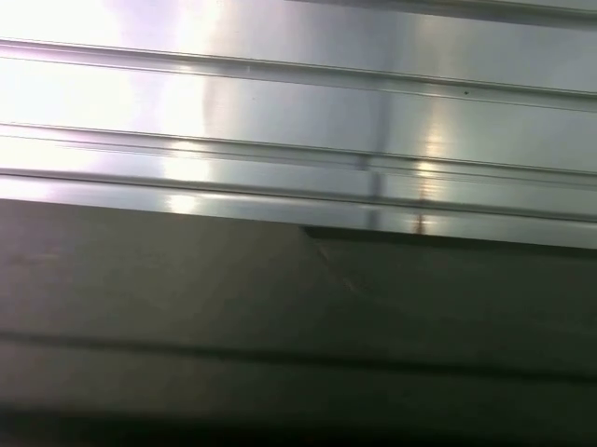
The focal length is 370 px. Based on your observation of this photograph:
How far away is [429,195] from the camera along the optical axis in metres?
0.21

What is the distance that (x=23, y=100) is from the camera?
7.38 inches

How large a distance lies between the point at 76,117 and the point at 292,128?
112 millimetres

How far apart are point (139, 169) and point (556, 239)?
9.73 inches

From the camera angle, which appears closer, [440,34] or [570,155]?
[440,34]

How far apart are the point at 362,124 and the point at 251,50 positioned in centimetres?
6.7

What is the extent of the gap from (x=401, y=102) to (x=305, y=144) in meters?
0.05

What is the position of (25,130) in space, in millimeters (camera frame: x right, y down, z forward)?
(-145, -52, 193)

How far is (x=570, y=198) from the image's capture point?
21.3cm

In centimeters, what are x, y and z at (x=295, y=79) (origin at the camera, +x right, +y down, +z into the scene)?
(-0.2, -7.4, 18.4)

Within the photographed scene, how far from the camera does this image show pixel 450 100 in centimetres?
19.1

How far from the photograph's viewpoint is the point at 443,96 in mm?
190

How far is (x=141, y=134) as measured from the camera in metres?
0.19

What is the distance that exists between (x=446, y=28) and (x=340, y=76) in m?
0.06

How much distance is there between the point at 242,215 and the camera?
8.29 inches

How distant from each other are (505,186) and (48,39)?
0.25 m

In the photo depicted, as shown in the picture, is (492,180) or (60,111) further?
(492,180)

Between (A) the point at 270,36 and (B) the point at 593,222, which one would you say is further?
(B) the point at 593,222

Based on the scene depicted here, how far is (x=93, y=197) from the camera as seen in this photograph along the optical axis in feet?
0.68

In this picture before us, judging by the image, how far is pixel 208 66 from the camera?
181 mm

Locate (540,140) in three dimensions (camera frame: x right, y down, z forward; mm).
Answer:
(132, -48, 199)
